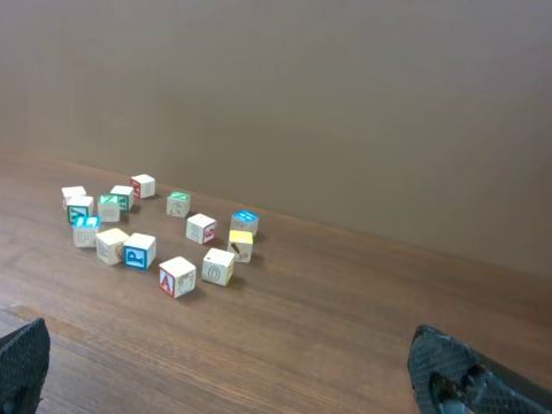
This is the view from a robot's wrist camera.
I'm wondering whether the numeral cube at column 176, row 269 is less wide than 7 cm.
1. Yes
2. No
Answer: 1.
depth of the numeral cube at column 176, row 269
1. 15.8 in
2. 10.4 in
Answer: 1.
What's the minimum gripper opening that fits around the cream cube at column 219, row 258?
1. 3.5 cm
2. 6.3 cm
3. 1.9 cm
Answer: 1.
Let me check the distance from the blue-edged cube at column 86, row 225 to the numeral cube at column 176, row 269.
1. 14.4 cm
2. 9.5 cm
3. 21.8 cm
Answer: 1.
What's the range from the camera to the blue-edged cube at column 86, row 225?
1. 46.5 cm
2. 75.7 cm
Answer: 1.
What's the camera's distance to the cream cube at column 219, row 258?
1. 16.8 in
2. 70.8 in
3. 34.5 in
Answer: 1.
